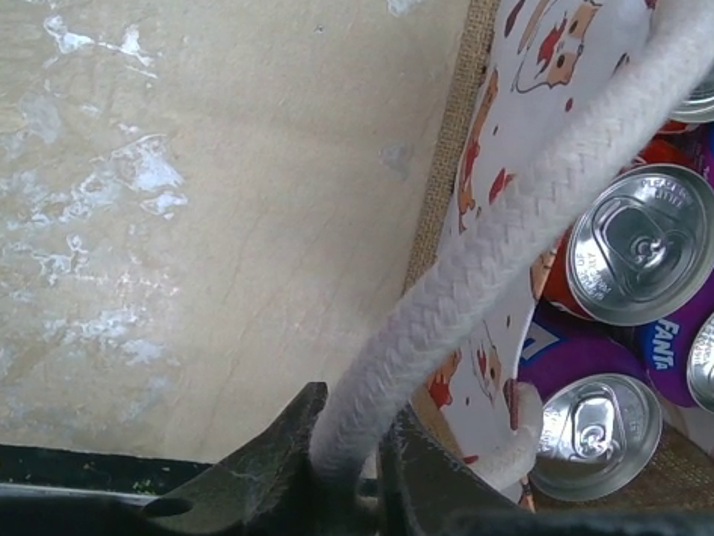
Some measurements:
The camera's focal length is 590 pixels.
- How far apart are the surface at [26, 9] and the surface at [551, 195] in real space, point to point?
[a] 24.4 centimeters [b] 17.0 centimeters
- [a]
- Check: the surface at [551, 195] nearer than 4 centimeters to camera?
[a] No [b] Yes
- [a]
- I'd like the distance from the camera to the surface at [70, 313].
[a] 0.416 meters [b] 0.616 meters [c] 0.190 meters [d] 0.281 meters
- [d]
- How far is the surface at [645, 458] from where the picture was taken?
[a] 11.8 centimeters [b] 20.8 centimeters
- [b]
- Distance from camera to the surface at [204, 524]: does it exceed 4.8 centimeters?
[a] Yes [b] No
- [a]
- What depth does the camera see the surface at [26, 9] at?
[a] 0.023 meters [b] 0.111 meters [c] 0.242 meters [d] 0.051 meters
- [c]
